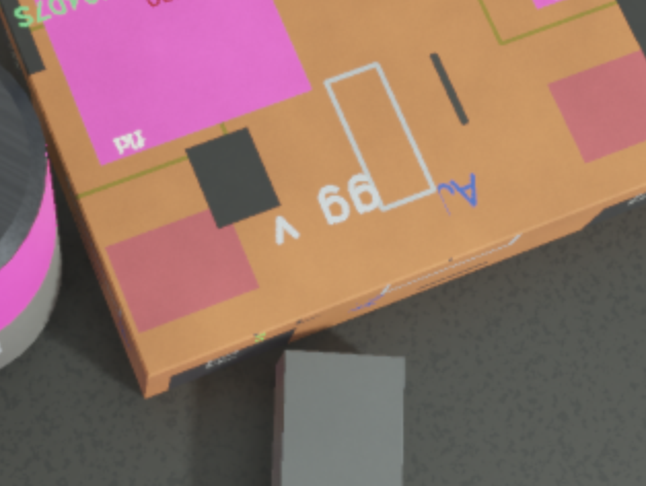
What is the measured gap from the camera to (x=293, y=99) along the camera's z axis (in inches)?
17.35

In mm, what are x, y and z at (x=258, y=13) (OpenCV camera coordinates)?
(-20, -72, 447)

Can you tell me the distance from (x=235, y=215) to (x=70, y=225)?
0.208 feet

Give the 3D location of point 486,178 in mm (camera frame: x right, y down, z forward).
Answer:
(50, -20, 442)

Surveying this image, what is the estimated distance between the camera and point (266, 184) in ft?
1.417

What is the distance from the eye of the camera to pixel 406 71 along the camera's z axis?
44.8 cm

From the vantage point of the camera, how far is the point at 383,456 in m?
0.427

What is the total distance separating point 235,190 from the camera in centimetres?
43.0

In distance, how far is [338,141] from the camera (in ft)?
1.440

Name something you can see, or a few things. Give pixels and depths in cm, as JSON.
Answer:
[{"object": "box", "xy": [418, 50], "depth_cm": 45.1}, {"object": "block", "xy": [336, 468], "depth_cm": 42.4}]

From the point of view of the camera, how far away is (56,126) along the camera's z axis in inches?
16.84

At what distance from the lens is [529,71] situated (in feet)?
1.490
